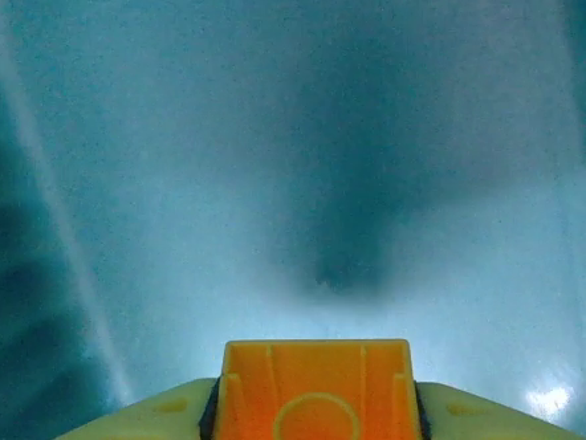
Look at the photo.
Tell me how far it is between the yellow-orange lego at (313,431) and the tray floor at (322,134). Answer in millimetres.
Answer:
66 mm
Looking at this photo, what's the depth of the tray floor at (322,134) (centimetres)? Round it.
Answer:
12 cm
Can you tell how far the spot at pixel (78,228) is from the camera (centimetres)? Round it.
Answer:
14 cm
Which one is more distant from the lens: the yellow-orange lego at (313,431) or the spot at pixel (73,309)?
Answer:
the spot at pixel (73,309)
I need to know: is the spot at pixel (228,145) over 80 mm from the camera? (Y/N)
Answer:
Y
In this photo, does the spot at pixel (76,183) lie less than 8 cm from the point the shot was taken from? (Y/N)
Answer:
N
